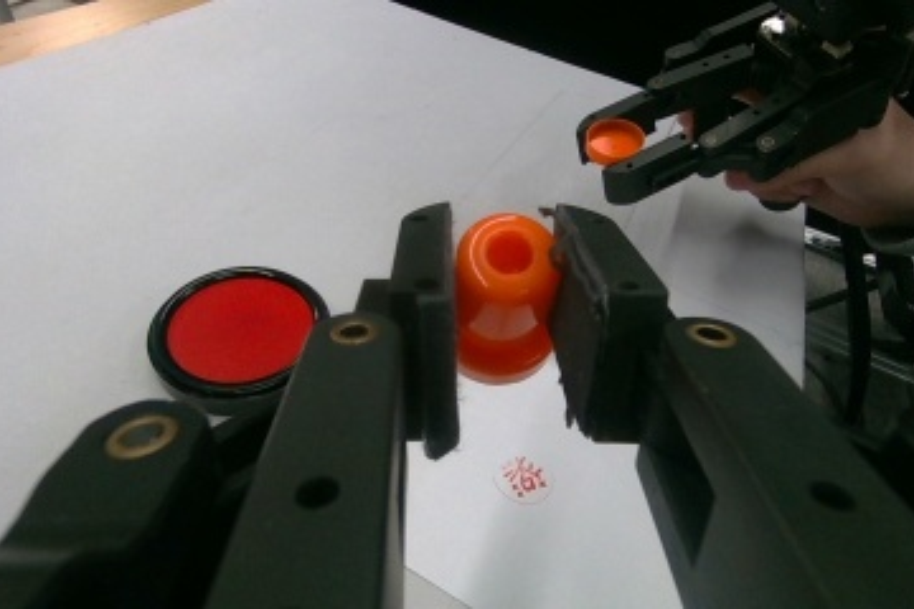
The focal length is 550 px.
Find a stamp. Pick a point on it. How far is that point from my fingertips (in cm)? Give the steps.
Where the fingertips would meet: at (489, 280), depth ≈ 10.8 cm
Stamp: at (506, 298), depth ≈ 9.9 cm
Ahead = object depth - fingertip depth = 9.9 - 10.8 = -0.9 cm
Right of the fingertips ≈ 0.3 cm
Down from the fingertips ≈ 0.3 cm
Straight-line distance = sqrt(ahead^2 + right^2 + down^2) = sqrt((-0.9)^2 + 0.3^2 + 0.3^2) = 1.0 cm
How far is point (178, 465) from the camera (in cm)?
5.3
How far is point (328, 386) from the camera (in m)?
0.06
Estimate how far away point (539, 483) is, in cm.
20.6
